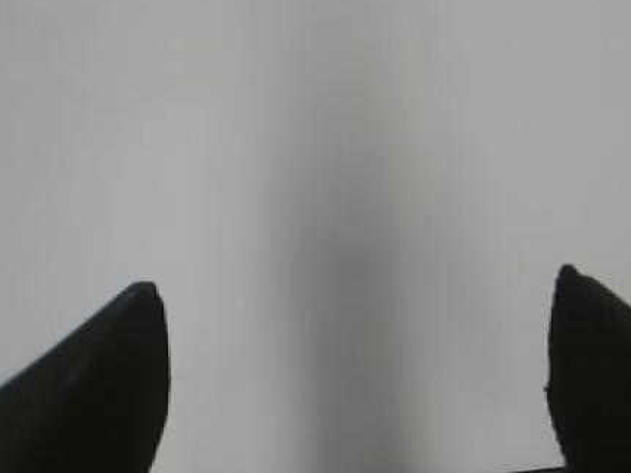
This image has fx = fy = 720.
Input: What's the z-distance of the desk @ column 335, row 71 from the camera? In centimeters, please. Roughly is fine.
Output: 42
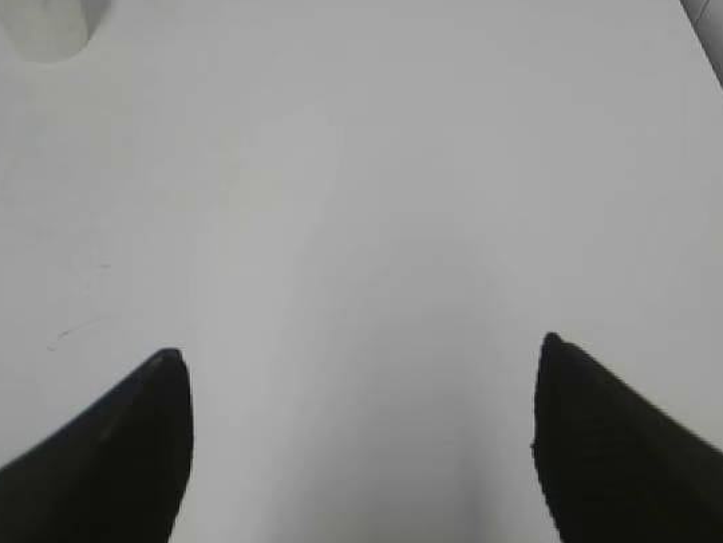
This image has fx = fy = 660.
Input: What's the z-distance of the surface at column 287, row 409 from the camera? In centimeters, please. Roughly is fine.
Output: 35
